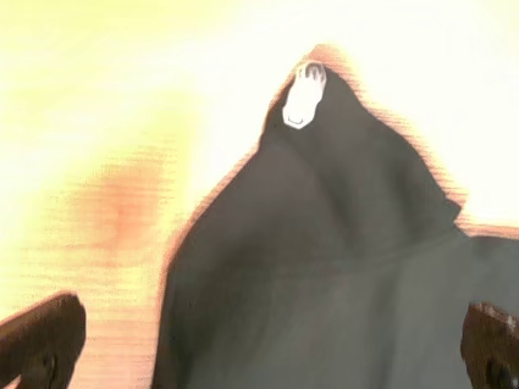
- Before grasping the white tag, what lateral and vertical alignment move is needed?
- right 0.8 inches; up 0.2 inches
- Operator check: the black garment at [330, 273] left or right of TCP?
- right
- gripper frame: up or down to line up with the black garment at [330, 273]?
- down
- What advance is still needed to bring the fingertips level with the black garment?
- 5.3 inches
